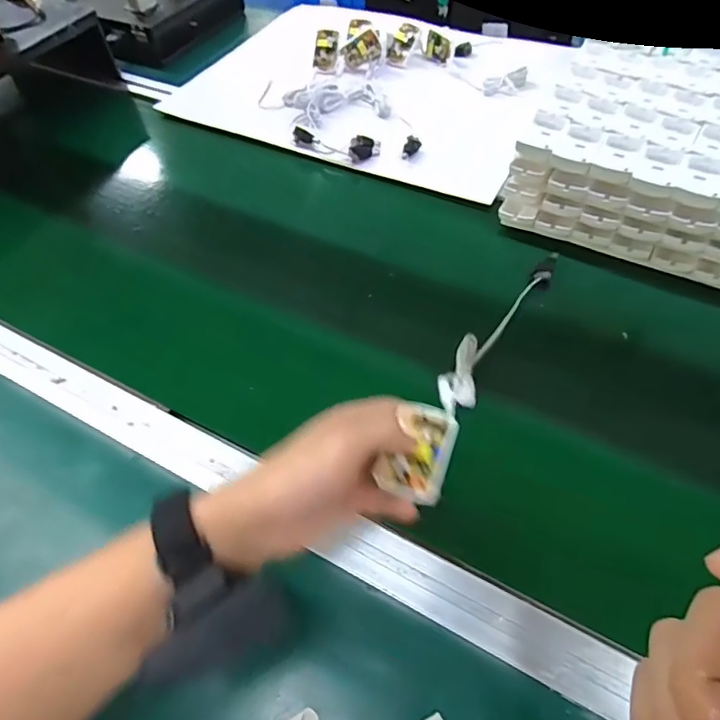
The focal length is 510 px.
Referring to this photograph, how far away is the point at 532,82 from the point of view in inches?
29.42

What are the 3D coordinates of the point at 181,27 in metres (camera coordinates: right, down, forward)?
(-0.293, -0.547, 0.839)

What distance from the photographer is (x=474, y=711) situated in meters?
0.314

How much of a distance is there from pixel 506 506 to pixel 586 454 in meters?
0.091

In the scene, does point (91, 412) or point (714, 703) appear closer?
point (714, 703)

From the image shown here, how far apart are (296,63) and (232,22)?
0.771 feet

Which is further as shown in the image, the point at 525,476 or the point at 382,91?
the point at 382,91

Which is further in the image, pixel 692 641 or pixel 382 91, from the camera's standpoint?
pixel 382 91

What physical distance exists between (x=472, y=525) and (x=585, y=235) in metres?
0.321

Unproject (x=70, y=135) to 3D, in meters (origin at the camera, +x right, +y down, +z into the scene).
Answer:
(-0.442, -0.342, 0.780)

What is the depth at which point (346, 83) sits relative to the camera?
75.3 cm

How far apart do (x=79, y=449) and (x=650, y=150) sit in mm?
602

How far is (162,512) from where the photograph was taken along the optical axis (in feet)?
0.928

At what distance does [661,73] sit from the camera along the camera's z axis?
61.5cm

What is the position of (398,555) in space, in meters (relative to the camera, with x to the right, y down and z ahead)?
(0.028, 0.143, 0.373)

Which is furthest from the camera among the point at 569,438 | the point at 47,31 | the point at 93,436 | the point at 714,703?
the point at 47,31

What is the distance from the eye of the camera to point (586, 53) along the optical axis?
65.9 centimetres

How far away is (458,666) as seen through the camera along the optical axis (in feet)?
1.078

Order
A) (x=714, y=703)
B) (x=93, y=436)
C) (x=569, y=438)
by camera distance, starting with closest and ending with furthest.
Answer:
(x=714, y=703) < (x=93, y=436) < (x=569, y=438)

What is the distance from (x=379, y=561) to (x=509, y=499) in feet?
0.614

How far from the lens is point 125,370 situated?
2.809 feet

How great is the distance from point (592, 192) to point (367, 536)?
0.400 meters

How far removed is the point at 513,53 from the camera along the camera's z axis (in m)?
0.794
